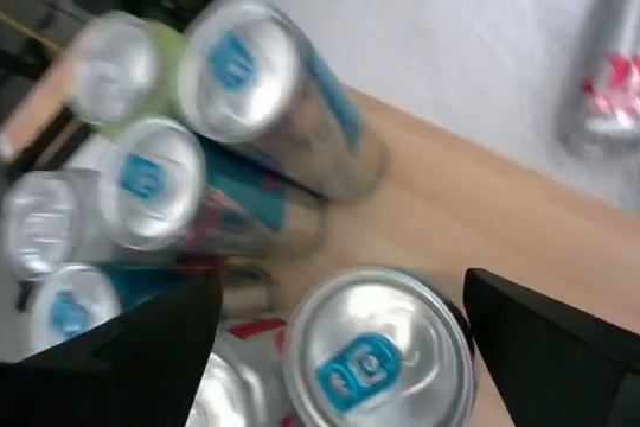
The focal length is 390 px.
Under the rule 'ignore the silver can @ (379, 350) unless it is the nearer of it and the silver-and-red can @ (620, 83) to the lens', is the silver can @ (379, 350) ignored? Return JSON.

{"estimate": "no"}

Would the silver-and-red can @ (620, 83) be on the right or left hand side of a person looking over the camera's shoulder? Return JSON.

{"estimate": "right"}

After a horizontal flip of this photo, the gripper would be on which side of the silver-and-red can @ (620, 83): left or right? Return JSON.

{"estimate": "right"}

